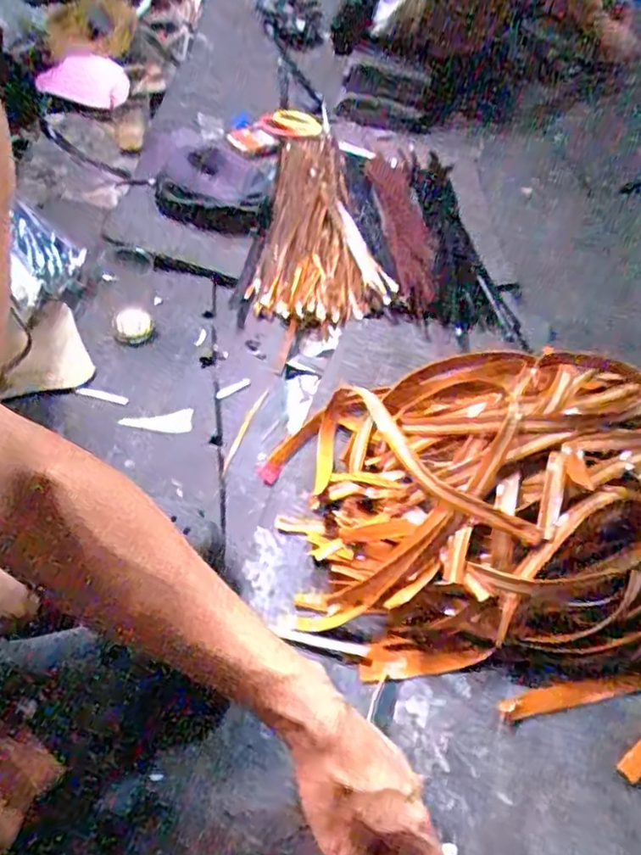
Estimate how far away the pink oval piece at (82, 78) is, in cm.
119.5
